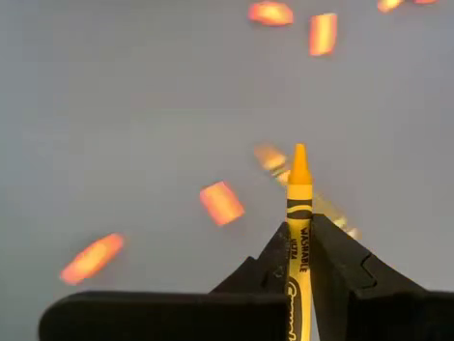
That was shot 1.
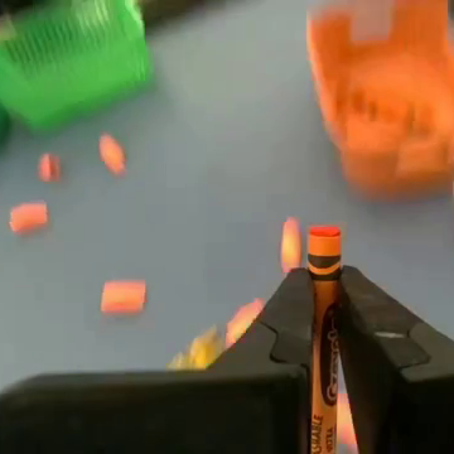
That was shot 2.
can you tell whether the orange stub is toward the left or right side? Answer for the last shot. Left.
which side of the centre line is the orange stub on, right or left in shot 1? Left.
